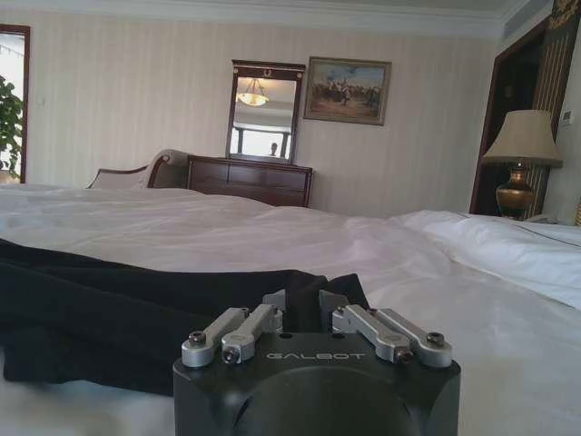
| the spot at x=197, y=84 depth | 3.71 metres |
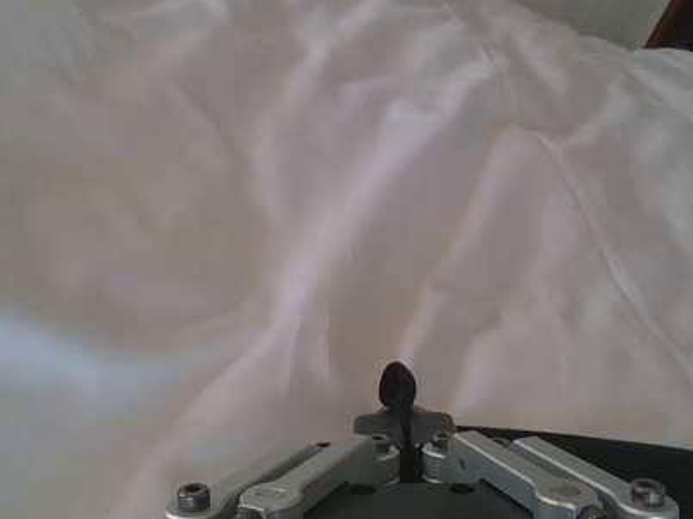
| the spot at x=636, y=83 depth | 1.02 metres |
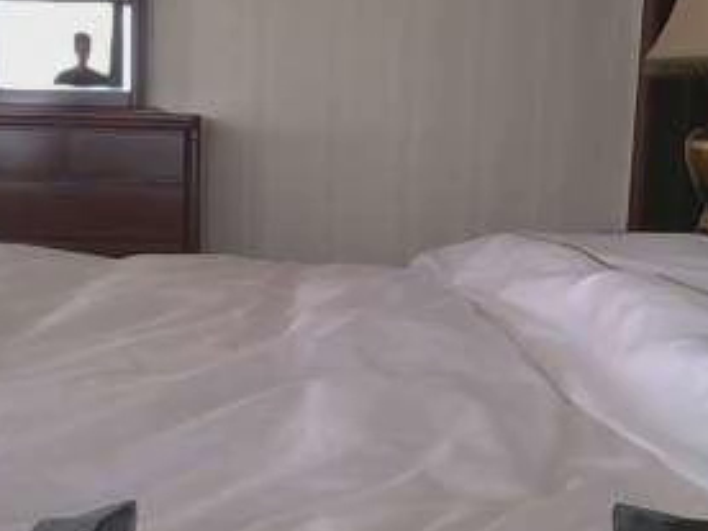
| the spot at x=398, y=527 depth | 0.55 metres |
